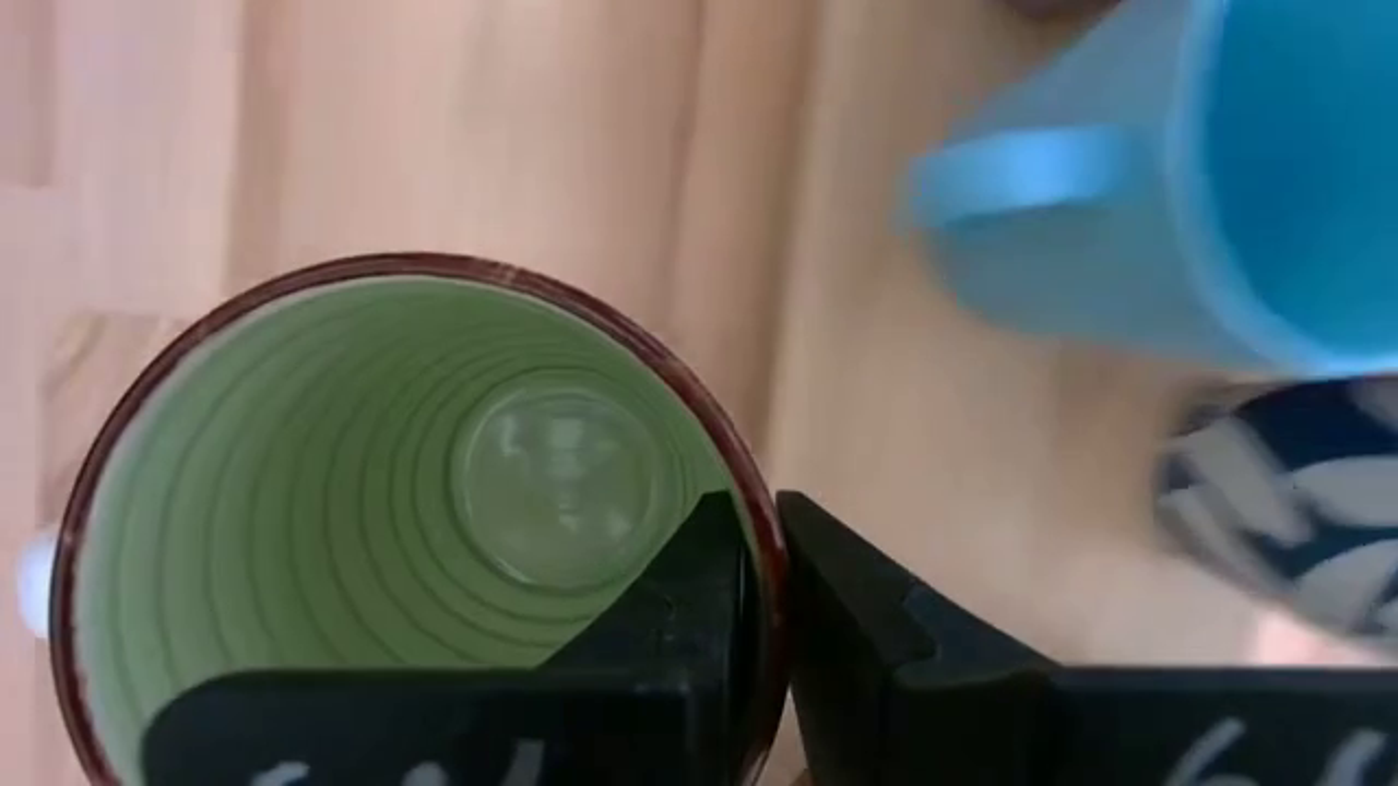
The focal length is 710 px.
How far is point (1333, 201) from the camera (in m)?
0.161
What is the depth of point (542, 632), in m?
0.149
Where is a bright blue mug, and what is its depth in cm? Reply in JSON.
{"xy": [1158, 199], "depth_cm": 13.0}
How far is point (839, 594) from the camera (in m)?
0.073
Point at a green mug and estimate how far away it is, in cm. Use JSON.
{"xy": [409, 455], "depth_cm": 14.4}
